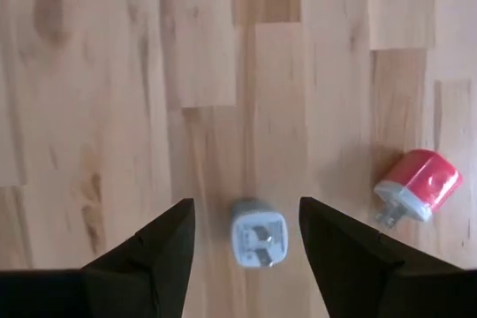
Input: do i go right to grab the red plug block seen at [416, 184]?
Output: Yes
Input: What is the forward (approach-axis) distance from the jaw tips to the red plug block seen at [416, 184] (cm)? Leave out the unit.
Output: 5.2
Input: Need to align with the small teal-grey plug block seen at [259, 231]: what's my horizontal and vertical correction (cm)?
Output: 0.6 right / 3.3 down
